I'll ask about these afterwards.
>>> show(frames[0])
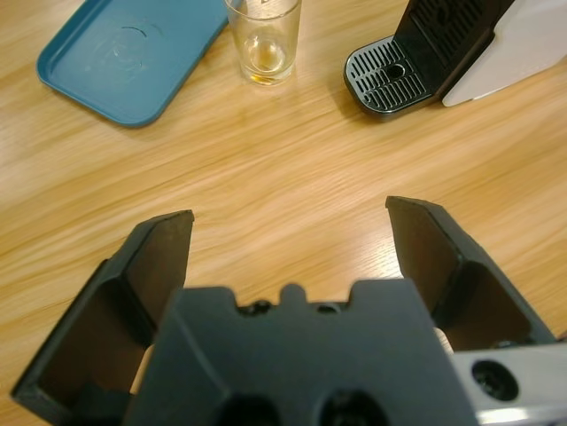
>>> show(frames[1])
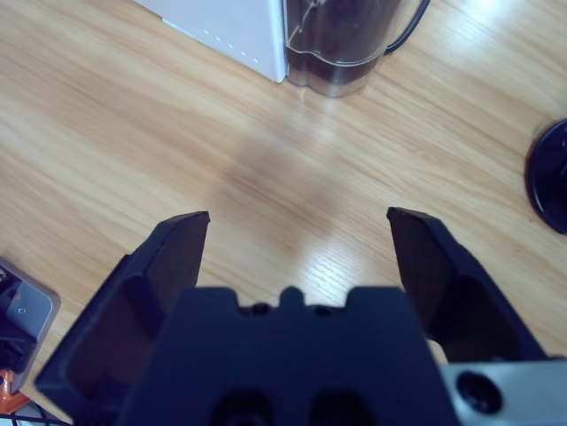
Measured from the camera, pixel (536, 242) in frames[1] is twenty-three centimetres away.
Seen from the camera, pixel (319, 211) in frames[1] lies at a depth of twenty-four centimetres.
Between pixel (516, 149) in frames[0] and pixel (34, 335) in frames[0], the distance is fifty-six centimetres.
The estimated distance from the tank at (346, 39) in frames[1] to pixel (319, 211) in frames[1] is thirteen centimetres.
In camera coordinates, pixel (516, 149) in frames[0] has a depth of thirty centimetres.
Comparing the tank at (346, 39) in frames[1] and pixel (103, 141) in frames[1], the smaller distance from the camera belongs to the tank at (346, 39) in frames[1].
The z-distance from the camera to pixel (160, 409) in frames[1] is four centimetres.
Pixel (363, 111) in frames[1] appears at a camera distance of twenty-three centimetres.
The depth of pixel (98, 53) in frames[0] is thirty-one centimetres.
